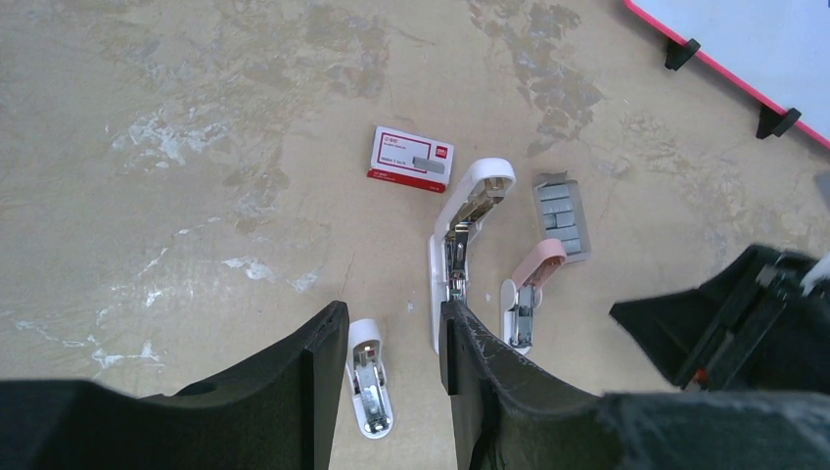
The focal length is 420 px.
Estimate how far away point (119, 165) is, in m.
0.304
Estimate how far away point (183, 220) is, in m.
0.312
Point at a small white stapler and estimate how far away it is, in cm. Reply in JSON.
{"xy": [488, 180], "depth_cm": 26.3}
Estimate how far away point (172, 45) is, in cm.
32.5
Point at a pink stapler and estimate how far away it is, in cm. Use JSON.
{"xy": [543, 261], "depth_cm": 32.8}
